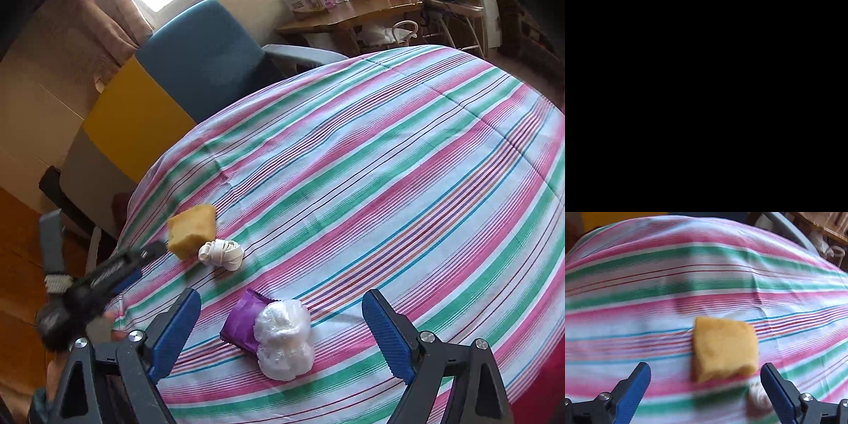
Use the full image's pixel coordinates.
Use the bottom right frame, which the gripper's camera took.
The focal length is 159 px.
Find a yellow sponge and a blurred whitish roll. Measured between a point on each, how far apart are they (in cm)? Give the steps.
Yellow sponge: at (724, 349), depth ~ 14.2 cm
Blurred whitish roll: at (756, 397), depth ~ 13.6 cm
Difference in the image plane ~ 5.9 cm
Depth difference = 14.2 - 13.6 = 0.6 cm
Distance = sqrt(difference in the image plane**2 + depth difference**2) = sqrt(5.9**2 + 0.6**2) = 5.9 cm
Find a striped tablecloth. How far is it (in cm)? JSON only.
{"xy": [605, 299], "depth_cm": 17.6}
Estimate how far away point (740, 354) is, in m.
0.143
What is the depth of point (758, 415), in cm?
14.4
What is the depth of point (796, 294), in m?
0.238
